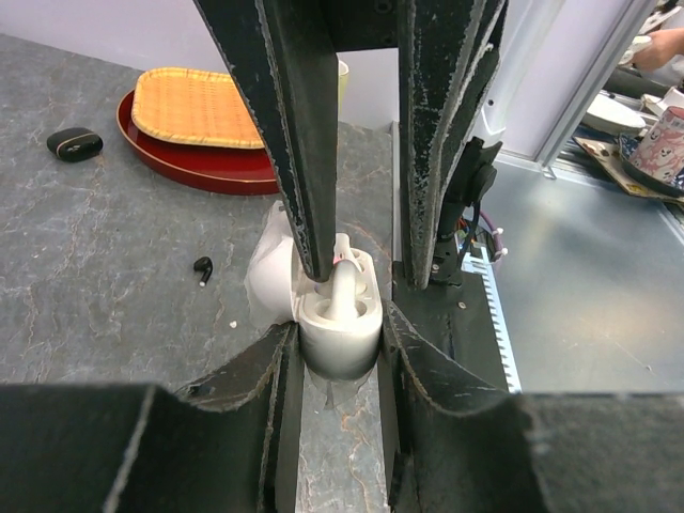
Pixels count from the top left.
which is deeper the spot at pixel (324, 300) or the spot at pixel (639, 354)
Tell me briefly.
The spot at pixel (639, 354) is further.
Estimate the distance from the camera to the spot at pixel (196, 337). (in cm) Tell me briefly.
36.2 centimeters, roughly.
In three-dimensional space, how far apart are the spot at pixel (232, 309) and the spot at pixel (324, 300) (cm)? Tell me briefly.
I'd say 29.5 centimeters.
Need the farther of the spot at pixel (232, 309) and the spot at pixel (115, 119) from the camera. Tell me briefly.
The spot at pixel (115, 119) is farther.
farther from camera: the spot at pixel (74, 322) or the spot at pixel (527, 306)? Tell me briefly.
The farther one is the spot at pixel (527, 306).
